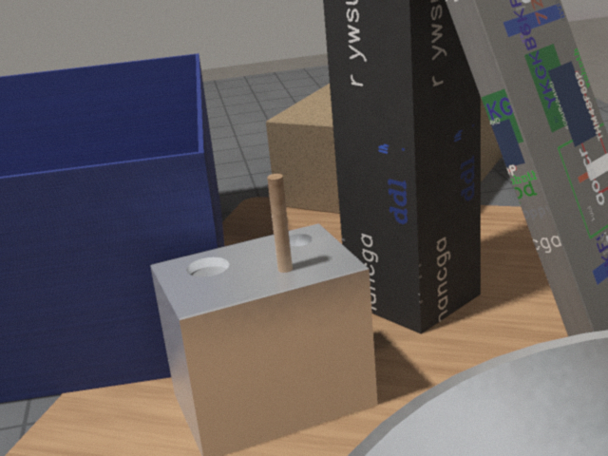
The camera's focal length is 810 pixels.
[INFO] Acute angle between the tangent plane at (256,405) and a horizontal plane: 90 degrees
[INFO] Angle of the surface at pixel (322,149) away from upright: 0 degrees
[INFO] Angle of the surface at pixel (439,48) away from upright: 0 degrees
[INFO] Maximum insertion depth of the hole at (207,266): 0.004 meters
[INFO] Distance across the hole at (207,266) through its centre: 0.017 meters
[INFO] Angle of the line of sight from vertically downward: 66 degrees
